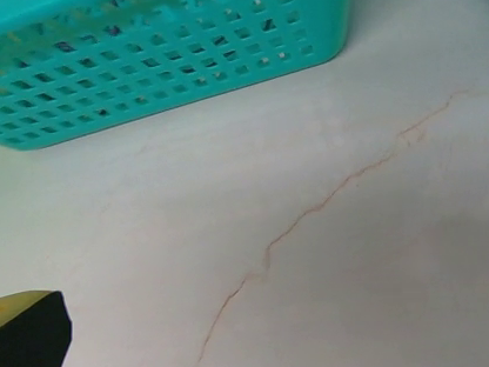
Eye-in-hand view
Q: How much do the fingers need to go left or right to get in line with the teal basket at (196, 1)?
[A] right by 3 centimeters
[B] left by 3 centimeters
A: B
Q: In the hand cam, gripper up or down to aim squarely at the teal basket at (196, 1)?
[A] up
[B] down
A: A
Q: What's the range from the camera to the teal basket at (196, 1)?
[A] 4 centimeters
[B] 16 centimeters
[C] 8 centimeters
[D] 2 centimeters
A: B
